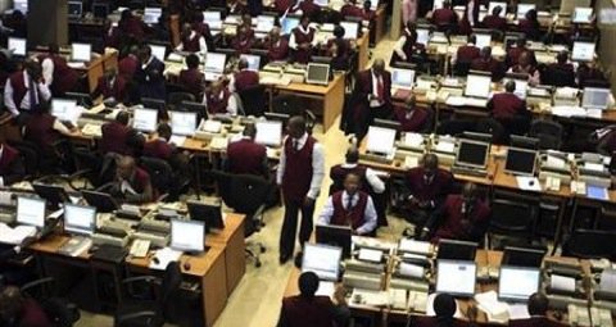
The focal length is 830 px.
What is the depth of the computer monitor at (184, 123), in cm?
1024.2
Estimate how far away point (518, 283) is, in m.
6.965
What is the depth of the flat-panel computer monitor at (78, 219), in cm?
779.7
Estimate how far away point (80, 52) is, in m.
12.922
